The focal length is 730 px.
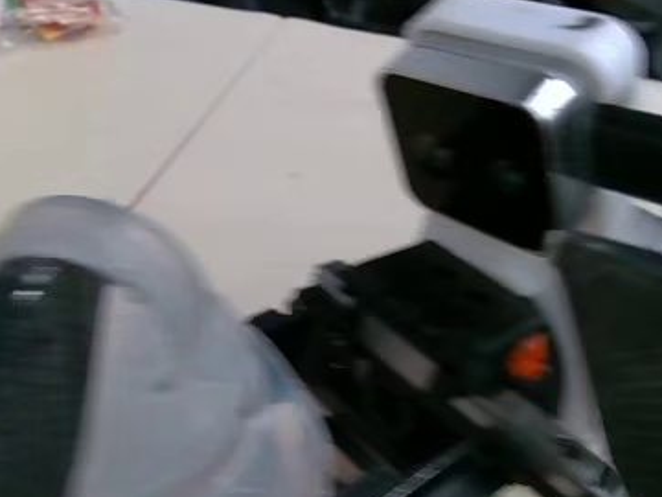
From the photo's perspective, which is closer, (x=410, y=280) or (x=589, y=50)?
(x=589, y=50)

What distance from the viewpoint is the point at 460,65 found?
0.15m

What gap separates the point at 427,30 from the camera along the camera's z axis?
0.515 ft

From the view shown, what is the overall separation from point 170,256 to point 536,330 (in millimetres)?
85

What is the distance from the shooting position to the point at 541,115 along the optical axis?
13.4 centimetres

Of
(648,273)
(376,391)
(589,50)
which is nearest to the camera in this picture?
(648,273)

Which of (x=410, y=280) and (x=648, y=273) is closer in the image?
(x=648, y=273)

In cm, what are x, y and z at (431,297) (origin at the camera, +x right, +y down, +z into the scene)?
(2.1, 1.0, 16.4)

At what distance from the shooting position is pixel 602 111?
0.452 ft

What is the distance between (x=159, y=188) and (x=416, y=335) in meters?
0.35

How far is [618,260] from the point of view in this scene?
94mm

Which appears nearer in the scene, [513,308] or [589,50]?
[589,50]

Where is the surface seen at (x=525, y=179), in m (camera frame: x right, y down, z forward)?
(0.038, -0.014, 0.146)

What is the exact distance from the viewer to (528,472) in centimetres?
14.6

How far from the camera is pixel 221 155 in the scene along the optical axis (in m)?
0.51

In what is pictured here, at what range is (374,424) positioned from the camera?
6.41 inches

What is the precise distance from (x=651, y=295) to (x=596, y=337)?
1.1cm

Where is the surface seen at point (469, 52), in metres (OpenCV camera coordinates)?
(0.028, -0.040, 0.148)

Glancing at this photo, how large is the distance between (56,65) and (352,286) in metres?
0.51

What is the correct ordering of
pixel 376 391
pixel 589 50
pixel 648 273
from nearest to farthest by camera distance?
pixel 648 273
pixel 589 50
pixel 376 391

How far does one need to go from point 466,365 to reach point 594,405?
2.02 inches

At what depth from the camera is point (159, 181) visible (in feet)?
1.56
